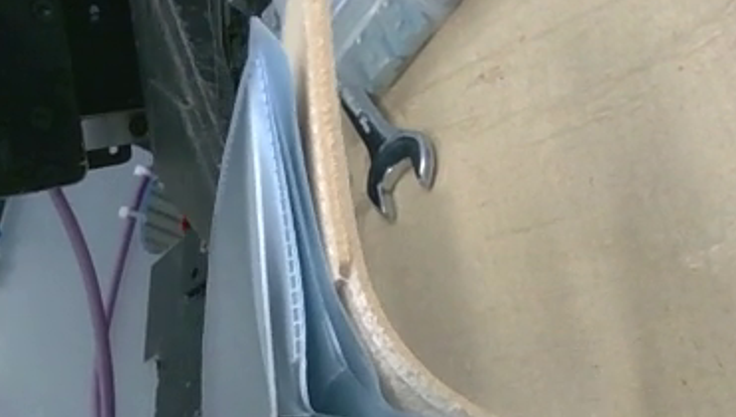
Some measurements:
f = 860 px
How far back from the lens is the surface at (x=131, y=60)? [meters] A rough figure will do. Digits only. 0.22
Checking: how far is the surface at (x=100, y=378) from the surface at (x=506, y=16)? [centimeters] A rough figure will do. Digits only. 32
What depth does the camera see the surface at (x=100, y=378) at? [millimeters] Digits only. 513
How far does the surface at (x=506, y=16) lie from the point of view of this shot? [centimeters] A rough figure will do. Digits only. 35
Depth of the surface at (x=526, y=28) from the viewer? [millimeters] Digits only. 342
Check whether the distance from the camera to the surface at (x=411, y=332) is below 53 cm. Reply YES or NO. YES
